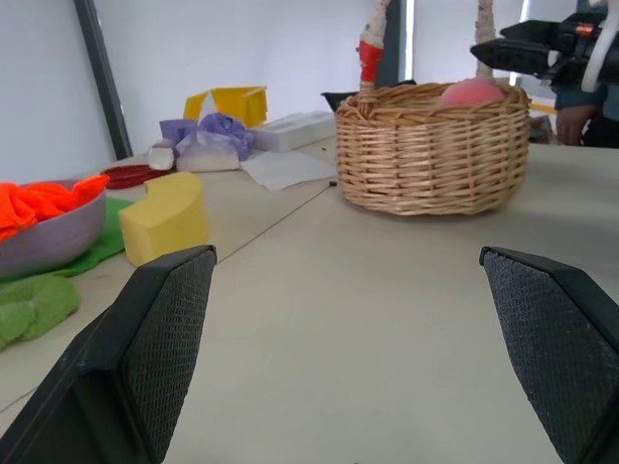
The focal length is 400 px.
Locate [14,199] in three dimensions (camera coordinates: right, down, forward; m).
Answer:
(-0.234, -0.026, 0.314)

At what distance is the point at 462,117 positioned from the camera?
1.113 ft

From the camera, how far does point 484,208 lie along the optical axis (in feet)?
1.219

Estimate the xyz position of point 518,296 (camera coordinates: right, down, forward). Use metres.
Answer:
(0.046, 0.014, 0.086)

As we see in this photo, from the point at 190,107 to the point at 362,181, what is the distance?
1.617 feet

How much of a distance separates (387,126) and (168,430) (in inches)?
12.90

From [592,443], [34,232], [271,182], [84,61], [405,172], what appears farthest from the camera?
[84,61]

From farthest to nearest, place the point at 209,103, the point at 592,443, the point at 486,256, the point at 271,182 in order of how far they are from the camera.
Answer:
the point at 209,103, the point at 271,182, the point at 486,256, the point at 592,443

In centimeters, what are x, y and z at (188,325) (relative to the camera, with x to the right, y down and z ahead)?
(-2.5, 2.0, 8.3)

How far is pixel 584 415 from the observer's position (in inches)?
2.57

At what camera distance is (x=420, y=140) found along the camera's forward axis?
1.143 feet

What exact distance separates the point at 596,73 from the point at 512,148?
87 millimetres

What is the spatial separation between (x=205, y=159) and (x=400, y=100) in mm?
289

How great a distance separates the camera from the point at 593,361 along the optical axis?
0.063 metres

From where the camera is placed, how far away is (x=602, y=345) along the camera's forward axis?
0.061m

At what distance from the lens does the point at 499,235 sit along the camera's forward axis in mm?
345

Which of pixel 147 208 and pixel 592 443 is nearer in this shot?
pixel 592 443

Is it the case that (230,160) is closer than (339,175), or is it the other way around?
(339,175)

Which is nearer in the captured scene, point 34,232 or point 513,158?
point 34,232

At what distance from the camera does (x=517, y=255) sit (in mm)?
90

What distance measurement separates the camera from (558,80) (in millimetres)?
356

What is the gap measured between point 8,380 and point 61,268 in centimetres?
13.1

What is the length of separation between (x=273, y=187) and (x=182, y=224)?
0.179 m
